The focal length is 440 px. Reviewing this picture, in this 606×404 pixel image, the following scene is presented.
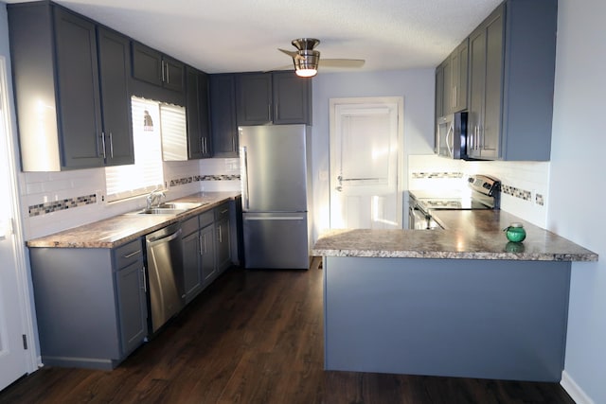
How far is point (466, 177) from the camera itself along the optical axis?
17.1ft

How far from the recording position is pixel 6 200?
8.95 feet

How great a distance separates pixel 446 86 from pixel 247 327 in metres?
3.17

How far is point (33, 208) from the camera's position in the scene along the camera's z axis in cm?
292

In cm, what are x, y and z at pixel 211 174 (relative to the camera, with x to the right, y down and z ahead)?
(-120, -36, 575)

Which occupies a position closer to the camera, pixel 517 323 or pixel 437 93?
pixel 517 323

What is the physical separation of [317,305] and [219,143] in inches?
98.3

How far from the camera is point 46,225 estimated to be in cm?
303

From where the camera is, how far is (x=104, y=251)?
283cm

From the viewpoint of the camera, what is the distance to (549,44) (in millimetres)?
2752

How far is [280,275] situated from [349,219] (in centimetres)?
131

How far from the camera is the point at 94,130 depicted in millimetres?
3125

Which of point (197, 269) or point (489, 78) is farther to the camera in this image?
point (197, 269)

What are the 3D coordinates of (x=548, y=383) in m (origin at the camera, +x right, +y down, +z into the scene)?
(1.46, 1.08, 2.61)

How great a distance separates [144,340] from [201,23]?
2.40m

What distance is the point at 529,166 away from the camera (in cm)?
321

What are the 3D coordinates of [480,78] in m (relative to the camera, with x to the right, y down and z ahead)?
(1.35, -0.94, 3.33)

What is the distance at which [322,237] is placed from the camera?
9.27ft

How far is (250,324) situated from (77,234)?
1.50 metres

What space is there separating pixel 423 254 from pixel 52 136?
2397mm

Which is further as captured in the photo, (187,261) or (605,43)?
(187,261)

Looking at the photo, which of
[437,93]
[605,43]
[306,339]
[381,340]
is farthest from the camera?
[437,93]

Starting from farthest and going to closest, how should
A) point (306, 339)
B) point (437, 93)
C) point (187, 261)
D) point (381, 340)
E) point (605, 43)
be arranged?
point (437, 93)
point (187, 261)
point (306, 339)
point (381, 340)
point (605, 43)
